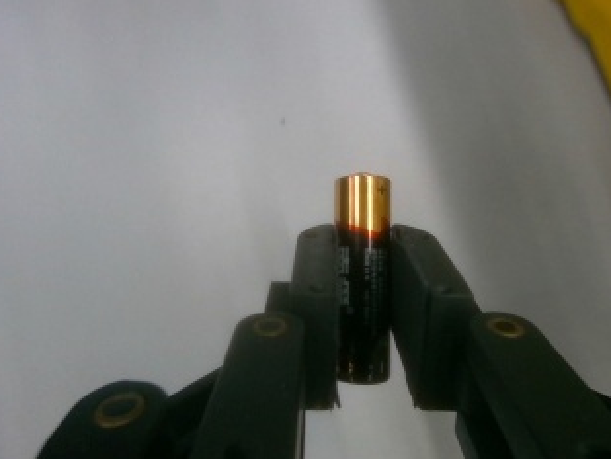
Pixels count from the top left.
**Question:** distance from camera to the spot at (168, 55)? A rough figure will do. Tell me briefly.
**Answer:** 19 centimeters or so.

**Question:** distance from camera to the battery seen at (360, 280)? A rough figure will do. Tell me briefly.
**Answer:** 9 centimeters or so.

**Question:** distance from camera to the spot at (112, 366)? A rough figure will do. Tell me briefly.
**Answer:** 16 centimeters or so.

**Question:** distance from camera to the spot at (20, 239)? A rough figure will do. Tell me briefly.
**Answer:** 17 centimeters or so.

